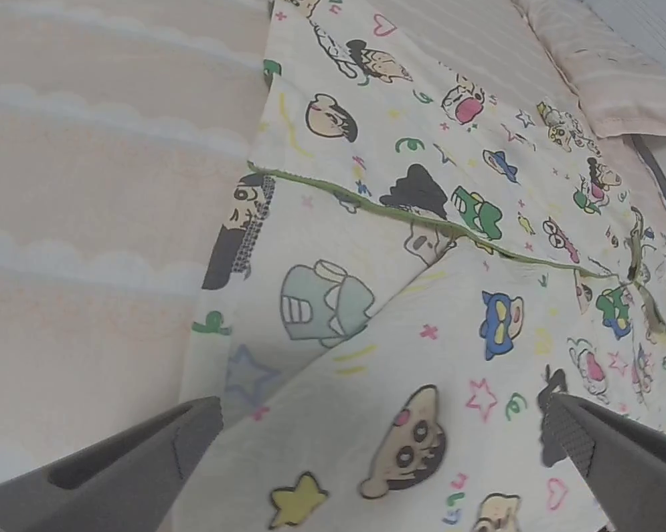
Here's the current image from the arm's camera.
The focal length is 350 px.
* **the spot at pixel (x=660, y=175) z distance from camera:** 62.8cm
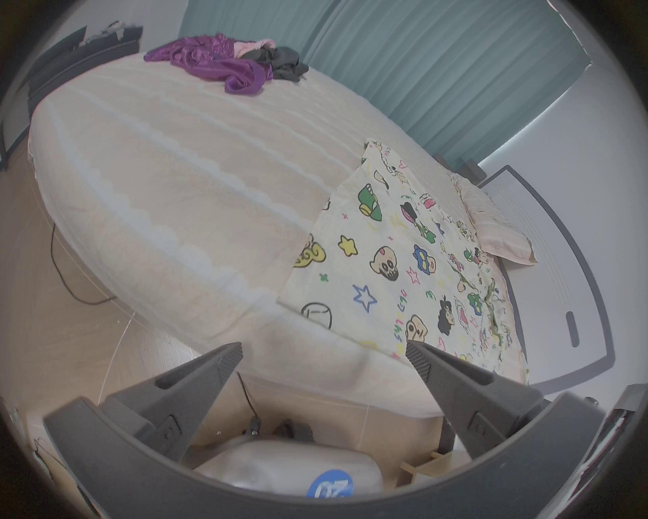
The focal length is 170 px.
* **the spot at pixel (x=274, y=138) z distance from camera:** 19.8cm
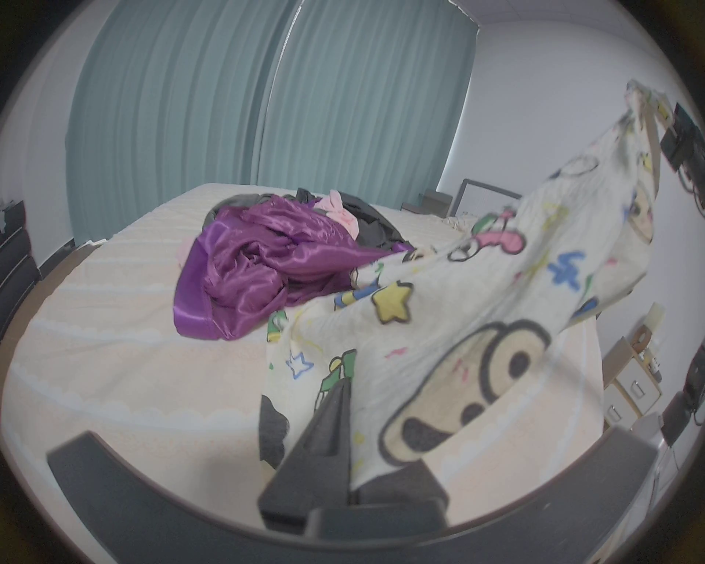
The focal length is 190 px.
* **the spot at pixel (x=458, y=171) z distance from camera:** 151.8cm
